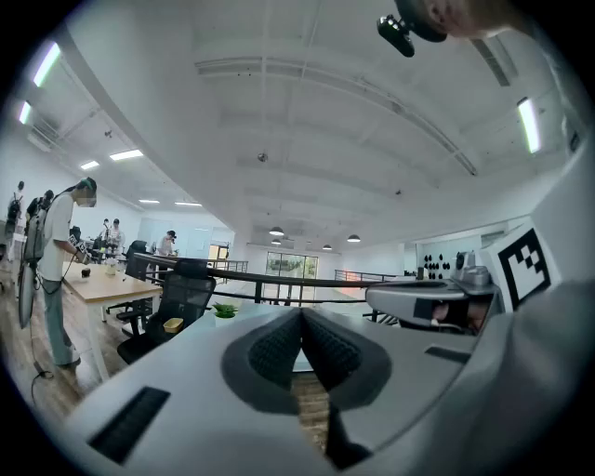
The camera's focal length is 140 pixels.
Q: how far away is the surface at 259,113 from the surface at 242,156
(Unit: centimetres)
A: about 140 cm
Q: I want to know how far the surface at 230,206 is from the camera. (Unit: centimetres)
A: about 404 cm
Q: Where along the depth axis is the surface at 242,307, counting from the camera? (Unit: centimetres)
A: about 102 cm
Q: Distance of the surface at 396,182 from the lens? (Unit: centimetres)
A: about 335 cm
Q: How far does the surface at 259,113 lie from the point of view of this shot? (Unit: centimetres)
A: about 202 cm
